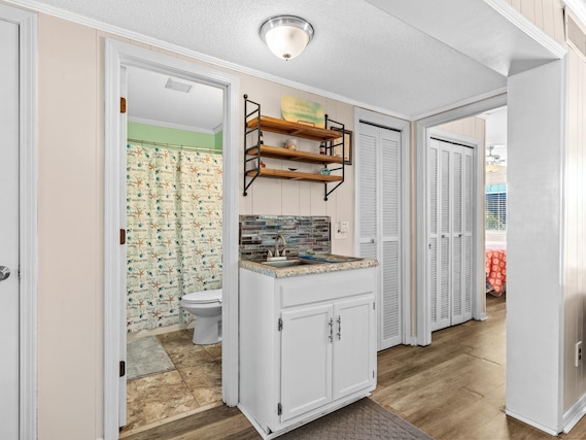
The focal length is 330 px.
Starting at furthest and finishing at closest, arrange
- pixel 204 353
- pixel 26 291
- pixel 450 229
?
pixel 450 229 > pixel 204 353 > pixel 26 291

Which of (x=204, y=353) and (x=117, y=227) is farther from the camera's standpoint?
(x=204, y=353)

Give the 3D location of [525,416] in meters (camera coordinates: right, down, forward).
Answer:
(1.41, 1.19, 2.02)

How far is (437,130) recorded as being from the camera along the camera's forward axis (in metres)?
3.56

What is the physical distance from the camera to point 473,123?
3971 mm

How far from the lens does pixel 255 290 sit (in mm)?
2042

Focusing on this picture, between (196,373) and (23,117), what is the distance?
2.08m

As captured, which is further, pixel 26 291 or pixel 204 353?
pixel 204 353

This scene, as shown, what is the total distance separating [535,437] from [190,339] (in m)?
2.86

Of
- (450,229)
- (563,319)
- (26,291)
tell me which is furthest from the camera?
(450,229)

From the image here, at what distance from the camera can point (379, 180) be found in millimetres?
3203

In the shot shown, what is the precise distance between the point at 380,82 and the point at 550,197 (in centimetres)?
138

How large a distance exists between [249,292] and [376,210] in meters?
1.62

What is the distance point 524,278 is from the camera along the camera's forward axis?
204cm

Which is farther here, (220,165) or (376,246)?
(220,165)

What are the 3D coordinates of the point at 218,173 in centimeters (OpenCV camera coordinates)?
(-87, -54, 388)

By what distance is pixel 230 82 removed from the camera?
2.24 meters

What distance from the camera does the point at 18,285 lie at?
1622 millimetres

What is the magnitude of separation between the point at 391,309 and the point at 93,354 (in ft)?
8.36

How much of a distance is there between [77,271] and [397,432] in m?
2.00

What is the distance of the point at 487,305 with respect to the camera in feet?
16.0

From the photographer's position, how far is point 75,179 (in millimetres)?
1758

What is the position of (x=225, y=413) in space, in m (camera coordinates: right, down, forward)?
(-0.44, 1.25, 2.14)
